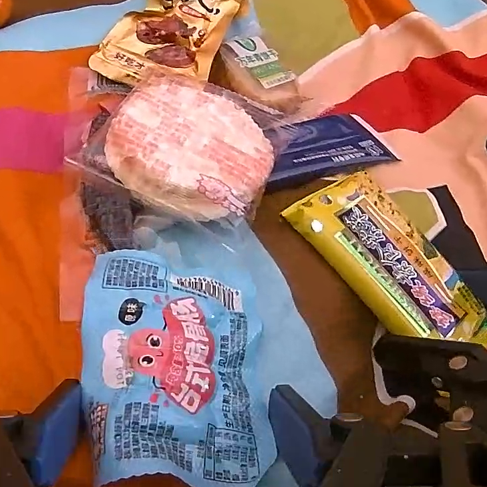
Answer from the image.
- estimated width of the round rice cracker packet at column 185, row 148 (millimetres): 71
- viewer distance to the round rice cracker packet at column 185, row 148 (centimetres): 20.3
